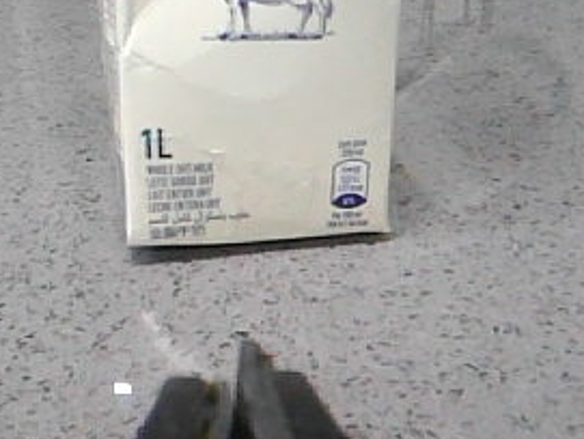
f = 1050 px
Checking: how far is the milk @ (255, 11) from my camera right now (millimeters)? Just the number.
257
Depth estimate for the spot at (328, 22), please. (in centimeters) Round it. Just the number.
26
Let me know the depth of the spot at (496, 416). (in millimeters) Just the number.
231
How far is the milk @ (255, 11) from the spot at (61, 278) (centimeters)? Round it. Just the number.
9
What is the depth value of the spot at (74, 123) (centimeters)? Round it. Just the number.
37
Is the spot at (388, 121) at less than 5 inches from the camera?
No
